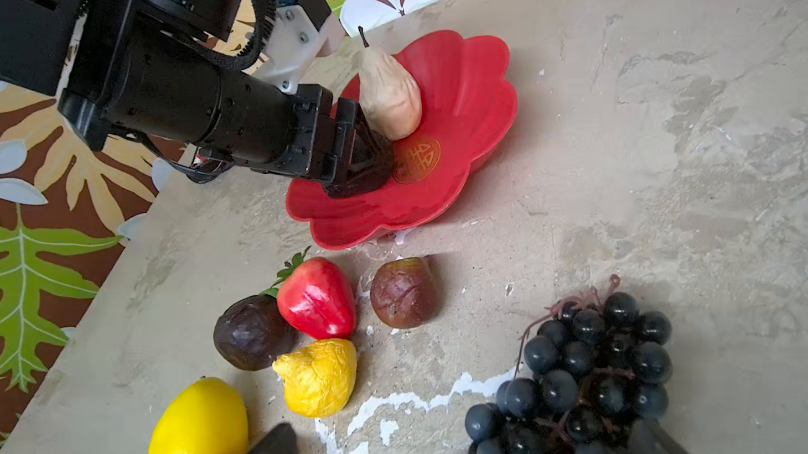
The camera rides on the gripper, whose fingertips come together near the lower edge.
<question>how far to the beige pear from the fingertips</question>
<answer>340mm.</answer>
<question>The red fruit bowl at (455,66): offset from the fingertips, in the hand frame?</question>
<answer>0mm to the left, 56mm up, 363mm forward.</answer>
